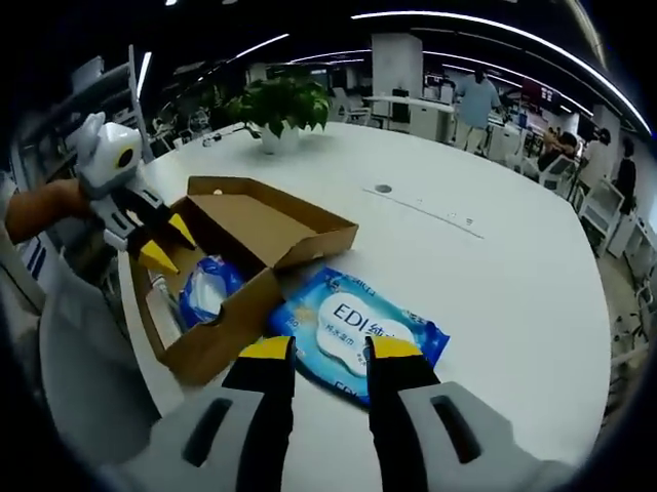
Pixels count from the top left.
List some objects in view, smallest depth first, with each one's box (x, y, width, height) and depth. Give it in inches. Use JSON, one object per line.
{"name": "blue wet wipes pack", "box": [270, 268, 180, 137], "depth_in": 8.6}
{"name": "blue white plastic package", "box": [179, 256, 65, 75], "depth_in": 9.9}
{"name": "brown cardboard box", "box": [131, 176, 227, 208], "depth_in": 11.9}
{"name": "green potted plant", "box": [228, 77, 102, 77], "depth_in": 22.4}
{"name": "white office chair", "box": [334, 87, 38, 39], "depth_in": 116.5}
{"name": "white office chair", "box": [152, 118, 21, 33], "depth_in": 142.1}

